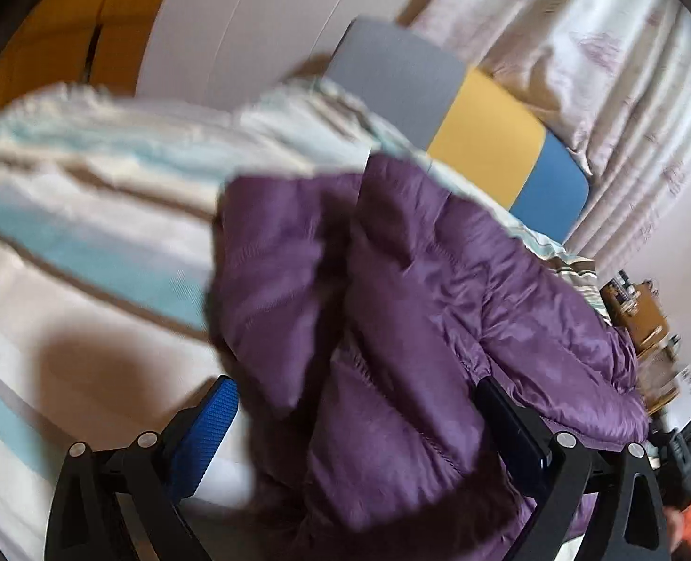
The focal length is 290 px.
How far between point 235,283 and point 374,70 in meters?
0.823

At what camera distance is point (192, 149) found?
24.9 centimetres

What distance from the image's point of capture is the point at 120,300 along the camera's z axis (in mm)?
128

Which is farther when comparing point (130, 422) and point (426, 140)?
point (426, 140)

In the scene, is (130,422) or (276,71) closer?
(130,422)

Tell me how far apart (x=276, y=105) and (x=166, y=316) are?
51.1 cm

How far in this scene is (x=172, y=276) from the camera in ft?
0.507

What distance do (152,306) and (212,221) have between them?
85 mm

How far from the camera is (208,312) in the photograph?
0.151 m

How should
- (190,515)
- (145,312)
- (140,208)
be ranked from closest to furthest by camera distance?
(190,515), (145,312), (140,208)

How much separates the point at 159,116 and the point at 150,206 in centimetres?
20.6

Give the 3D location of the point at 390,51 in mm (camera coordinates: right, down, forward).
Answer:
(121, -677, 647)

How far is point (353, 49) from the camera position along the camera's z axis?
643 mm

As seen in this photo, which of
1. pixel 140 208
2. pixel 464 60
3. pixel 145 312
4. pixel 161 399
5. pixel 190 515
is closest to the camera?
pixel 190 515

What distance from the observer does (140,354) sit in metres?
0.116

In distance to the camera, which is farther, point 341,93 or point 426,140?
point 426,140

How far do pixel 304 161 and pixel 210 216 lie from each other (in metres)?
0.175

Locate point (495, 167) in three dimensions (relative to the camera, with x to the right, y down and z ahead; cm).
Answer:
(49.1, -38.6, 82.3)

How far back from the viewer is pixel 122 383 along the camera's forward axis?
0.334ft

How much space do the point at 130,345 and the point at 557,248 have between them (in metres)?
1.288

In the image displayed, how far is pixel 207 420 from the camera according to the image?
0.086 m

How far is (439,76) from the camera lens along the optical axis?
2.245ft

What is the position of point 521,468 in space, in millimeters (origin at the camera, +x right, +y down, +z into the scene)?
(56, 60, 66)
